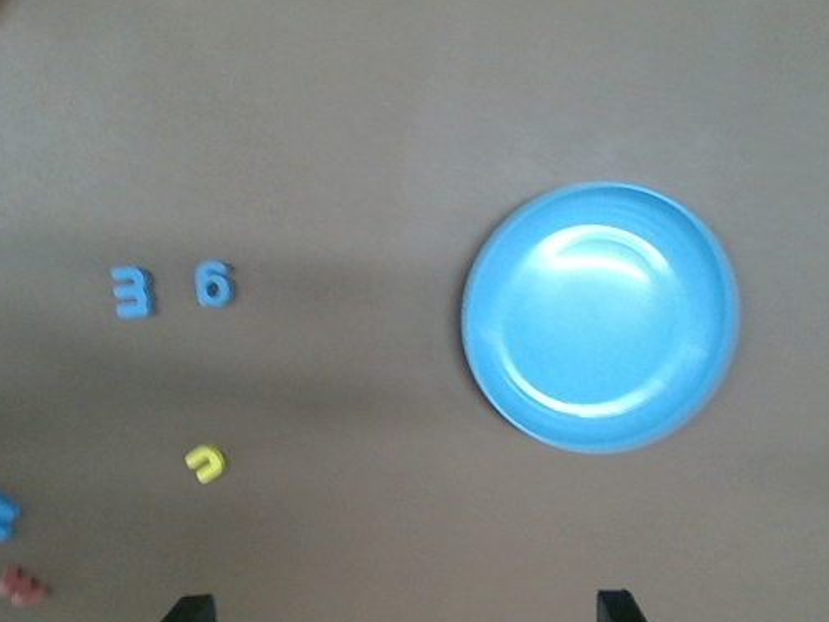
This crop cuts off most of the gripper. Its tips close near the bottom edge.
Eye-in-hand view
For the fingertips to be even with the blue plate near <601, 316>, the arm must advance 0.324 metres.
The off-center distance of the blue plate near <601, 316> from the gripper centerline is 0.126 metres to the right.
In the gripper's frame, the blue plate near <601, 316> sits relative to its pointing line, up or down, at 0.060 metres up.
